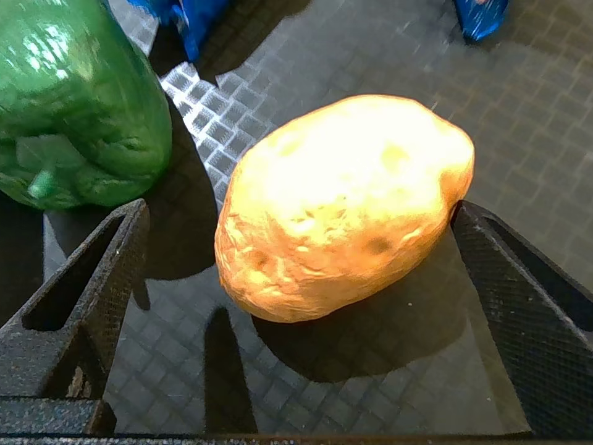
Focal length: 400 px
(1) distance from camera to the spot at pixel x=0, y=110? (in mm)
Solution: about 116 mm
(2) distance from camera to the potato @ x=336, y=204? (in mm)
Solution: about 104 mm
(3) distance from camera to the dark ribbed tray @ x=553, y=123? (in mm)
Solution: about 177 mm
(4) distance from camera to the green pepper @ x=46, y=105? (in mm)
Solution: about 117 mm
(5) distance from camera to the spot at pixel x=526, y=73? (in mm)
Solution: about 183 mm
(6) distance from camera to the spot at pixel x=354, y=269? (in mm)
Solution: about 112 mm
